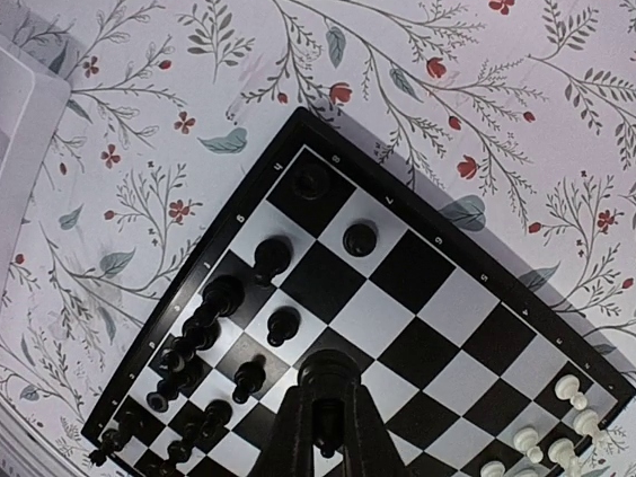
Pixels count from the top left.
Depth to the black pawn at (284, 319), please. roughly 18.7 centimeters
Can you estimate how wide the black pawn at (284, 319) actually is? roughly 1.5 centimeters
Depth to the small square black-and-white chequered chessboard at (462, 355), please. roughly 18.4 centimeters
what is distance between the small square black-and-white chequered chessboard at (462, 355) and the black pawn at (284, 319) roughly 9.6 centimeters
